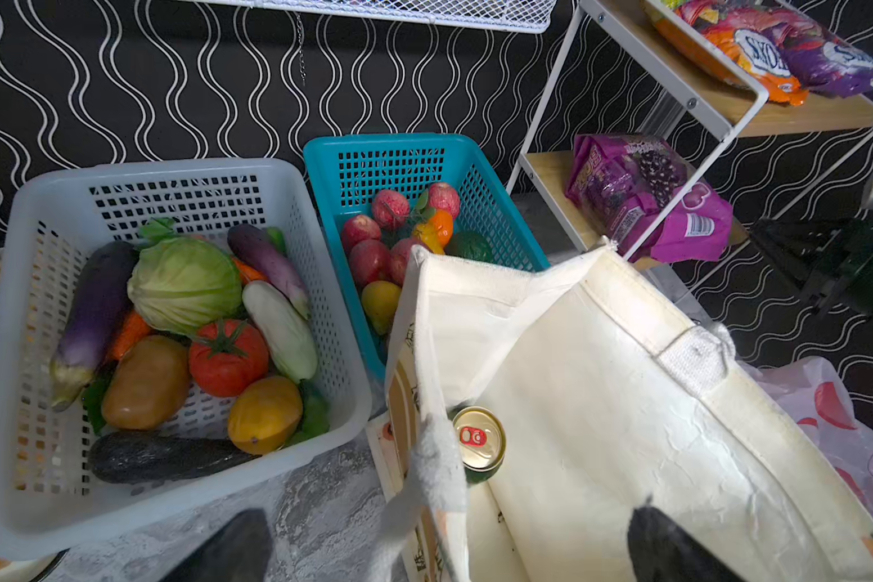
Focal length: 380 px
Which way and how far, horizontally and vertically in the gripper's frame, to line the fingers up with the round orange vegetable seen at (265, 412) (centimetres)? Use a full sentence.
The sideways and vertical offset from the gripper's axis to the round orange vegetable seen at (265, 412) is 16.6 cm left and 14.0 cm down.
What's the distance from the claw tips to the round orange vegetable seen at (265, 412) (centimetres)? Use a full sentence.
The separation between the fingertips and the round orange vegetable seen at (265, 412) measures 30.3 cm.
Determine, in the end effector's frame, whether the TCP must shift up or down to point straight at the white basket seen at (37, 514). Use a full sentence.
In gripper coordinates, the vertical direction toward the white basket seen at (37, 514) is down.
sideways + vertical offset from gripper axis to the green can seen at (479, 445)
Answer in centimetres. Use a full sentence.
To line the gripper up with the green can seen at (479, 445) in its own frame, it should move 2.8 cm right and 16.1 cm down.
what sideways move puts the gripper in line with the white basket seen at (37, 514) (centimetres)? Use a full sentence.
The left/right gap between the gripper fingers and the white basket seen at (37, 514) measures 29.4 cm left.
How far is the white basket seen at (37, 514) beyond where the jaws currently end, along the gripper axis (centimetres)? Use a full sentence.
The white basket seen at (37, 514) lies ahead of the gripper tips, along the gripper axis, by 12.5 cm.
